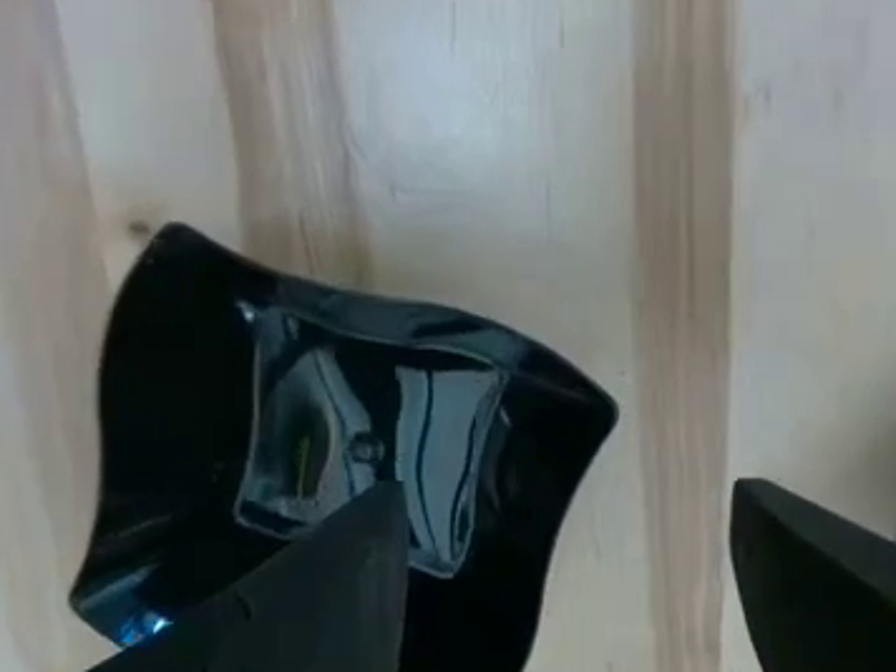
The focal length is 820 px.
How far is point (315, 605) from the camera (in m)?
0.070
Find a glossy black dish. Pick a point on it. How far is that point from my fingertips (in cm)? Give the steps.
Where the fingertips would meet: pixel (590, 523), depth: about 10.9 cm
Glossy black dish: pixel (300, 391), depth: about 17.2 cm
Forward = object depth - fingertip depth = 17.2 - 10.9 = 6.3 cm
Right of the fingertips: about -5.5 cm
Down from the fingertips: about -1.7 cm
Total distance = sqrt(forward^2 + right^2 + down^2) = sqrt(6.3^2 + (-5.5)^2 + (-1.7)^2) = 8.5 cm
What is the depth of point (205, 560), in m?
0.178
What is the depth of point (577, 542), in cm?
18.2
